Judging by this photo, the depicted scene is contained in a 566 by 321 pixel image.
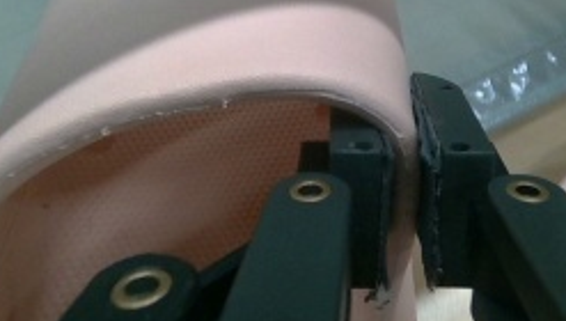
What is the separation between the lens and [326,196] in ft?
0.25

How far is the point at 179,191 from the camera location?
0.14 metres

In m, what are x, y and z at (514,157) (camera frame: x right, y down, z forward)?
(0.101, -0.001, 0.205)

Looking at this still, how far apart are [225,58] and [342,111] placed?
0.91 inches

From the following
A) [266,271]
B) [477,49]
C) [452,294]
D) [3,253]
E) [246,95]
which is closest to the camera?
[266,271]

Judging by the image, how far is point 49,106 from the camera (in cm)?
8.9

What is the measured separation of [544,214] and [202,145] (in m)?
0.09

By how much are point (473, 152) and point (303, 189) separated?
0.03 meters

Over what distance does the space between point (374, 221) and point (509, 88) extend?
0.561 ft

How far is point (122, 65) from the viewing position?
0.296ft

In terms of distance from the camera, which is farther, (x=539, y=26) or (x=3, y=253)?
(x=539, y=26)

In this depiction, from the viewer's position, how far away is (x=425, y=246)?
0.293ft

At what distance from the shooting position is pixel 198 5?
3.86 inches

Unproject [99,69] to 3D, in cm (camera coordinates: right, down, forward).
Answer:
(-3.1, -1.6, 9.1)

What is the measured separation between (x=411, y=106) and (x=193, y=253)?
0.07 meters

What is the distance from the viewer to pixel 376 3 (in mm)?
112

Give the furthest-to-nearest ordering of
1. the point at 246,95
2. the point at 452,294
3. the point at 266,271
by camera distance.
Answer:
1. the point at 452,294
2. the point at 246,95
3. the point at 266,271

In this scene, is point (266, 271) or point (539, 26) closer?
point (266, 271)

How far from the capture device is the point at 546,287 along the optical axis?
0.178ft

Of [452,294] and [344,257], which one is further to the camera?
[452,294]

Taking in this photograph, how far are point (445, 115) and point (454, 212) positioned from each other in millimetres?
20

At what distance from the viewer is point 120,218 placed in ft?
0.43

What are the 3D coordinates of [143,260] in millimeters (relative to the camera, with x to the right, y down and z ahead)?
(-18, 13, 70)
